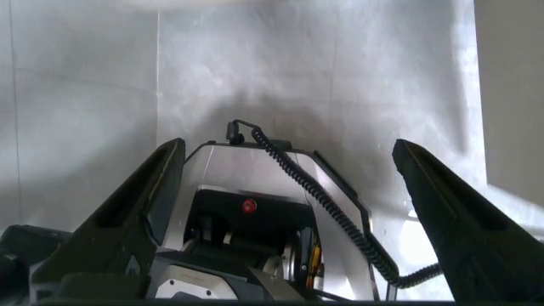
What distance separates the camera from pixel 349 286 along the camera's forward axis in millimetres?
513

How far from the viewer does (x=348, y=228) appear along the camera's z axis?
1.624ft

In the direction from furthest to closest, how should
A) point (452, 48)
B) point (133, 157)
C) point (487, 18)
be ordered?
point (133, 157) > point (452, 48) > point (487, 18)

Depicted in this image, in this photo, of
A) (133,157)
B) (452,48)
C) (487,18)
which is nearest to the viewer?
(487,18)

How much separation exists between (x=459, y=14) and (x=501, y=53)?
261 mm

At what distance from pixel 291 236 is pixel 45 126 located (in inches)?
23.53

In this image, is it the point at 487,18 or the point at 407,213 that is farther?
the point at 407,213

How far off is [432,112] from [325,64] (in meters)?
0.284

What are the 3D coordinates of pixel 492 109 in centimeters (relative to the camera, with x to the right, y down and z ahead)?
(38.0, -7.3, 47.6)

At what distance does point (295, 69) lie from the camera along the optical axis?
29.91 inches

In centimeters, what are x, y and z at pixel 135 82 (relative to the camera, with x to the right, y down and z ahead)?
(-40.4, -20.8, 82.7)

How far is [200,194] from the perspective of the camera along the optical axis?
0.597 metres

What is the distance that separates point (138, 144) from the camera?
2.852ft

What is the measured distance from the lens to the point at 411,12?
65.4cm

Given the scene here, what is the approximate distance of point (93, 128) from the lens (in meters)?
0.728

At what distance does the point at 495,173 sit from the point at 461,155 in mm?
160

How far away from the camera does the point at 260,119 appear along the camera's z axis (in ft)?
2.638

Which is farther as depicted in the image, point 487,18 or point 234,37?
point 234,37

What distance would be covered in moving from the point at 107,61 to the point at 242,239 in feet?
1.924

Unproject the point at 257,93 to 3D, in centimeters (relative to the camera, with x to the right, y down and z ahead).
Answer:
(-3.8, -16.6, 80.1)

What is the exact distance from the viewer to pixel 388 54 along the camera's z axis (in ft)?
2.231

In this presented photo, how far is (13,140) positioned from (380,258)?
76.4 cm
